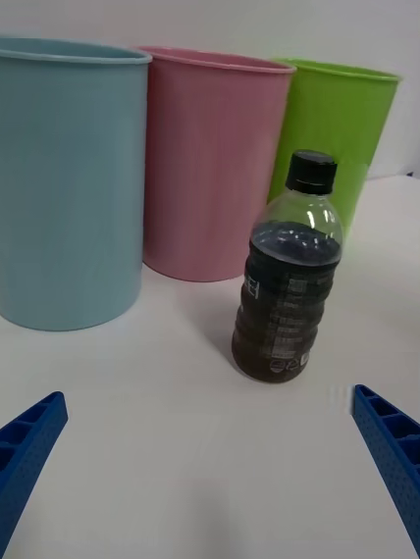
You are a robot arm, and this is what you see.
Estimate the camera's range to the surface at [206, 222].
40.8 cm
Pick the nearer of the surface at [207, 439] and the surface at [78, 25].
the surface at [207, 439]
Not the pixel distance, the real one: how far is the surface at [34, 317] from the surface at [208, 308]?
16.9 cm
